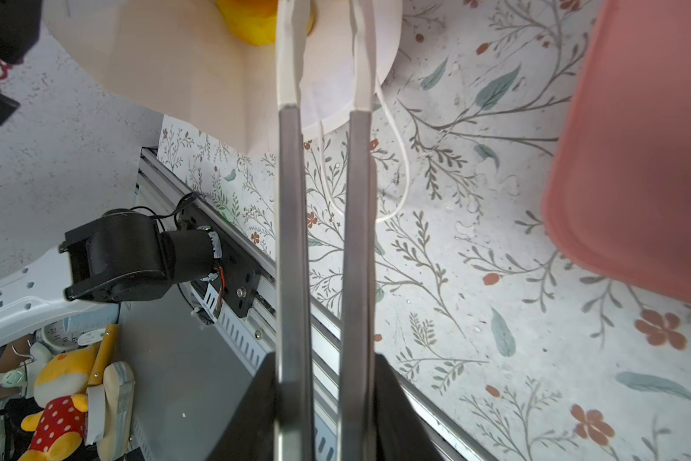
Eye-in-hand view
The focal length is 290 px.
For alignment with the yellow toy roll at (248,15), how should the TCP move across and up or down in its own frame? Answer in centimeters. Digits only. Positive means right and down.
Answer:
[-6.9, -11.3]
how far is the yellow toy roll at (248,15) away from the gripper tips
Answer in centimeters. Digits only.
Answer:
28.4
